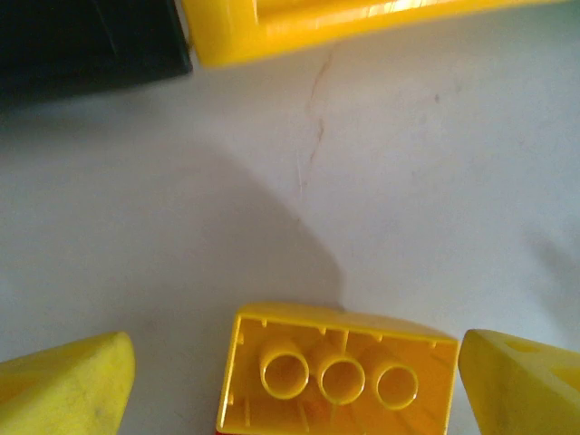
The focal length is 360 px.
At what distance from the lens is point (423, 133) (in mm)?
124

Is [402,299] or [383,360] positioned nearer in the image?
[383,360]

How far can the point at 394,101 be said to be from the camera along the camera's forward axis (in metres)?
0.122

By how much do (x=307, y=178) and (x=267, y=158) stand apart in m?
0.015

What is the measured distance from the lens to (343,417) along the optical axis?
0.095 meters

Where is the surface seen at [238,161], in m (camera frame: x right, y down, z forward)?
(-0.017, -0.018, 0.115)

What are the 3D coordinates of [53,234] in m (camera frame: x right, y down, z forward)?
(-0.072, 0.005, 0.108)

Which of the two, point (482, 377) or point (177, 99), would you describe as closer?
point (482, 377)

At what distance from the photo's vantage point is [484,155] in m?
0.127

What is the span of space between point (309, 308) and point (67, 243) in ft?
0.253

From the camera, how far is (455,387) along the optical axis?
0.125m

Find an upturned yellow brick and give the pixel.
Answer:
(335, 372)

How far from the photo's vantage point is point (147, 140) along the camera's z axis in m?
0.111

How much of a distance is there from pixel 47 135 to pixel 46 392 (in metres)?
0.078

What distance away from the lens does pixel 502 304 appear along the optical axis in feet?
0.418

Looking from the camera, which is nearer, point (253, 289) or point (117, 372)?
point (117, 372)

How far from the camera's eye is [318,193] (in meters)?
0.119

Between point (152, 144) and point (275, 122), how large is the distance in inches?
1.56
